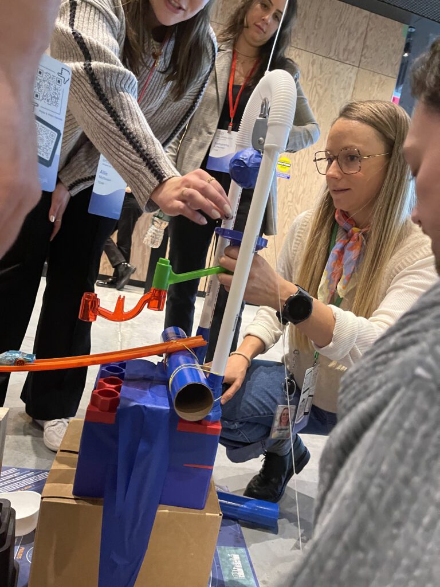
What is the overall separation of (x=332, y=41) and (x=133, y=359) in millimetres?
4332

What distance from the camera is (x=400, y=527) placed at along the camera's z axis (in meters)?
0.23

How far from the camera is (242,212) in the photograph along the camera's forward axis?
1125mm

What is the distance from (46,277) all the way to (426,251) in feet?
3.41

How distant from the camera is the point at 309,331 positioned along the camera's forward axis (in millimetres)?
1072

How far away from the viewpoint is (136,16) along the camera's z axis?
1075mm

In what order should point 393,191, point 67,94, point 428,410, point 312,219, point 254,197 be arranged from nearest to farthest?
point 428,410 → point 254,197 → point 67,94 → point 393,191 → point 312,219

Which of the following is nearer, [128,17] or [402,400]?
[402,400]

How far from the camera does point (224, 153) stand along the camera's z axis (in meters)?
1.68

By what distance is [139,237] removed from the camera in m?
4.26

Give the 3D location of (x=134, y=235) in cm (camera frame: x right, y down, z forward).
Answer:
(-75, -51, 425)

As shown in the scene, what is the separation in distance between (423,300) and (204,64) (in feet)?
3.64

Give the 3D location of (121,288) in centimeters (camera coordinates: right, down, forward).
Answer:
(-81, -4, 391)

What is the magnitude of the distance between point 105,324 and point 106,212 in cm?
157

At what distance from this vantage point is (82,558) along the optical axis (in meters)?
0.79

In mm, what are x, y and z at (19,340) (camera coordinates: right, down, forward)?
(-555, 129, 1325)

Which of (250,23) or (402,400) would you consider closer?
(402,400)

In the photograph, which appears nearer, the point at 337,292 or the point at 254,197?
the point at 254,197

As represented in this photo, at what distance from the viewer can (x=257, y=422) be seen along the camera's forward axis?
4.34 ft

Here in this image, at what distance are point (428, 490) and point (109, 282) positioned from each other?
12.7 feet

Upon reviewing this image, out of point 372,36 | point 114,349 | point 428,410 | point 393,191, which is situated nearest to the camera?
point 428,410

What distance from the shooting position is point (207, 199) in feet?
2.60

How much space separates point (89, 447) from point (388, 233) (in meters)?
0.89
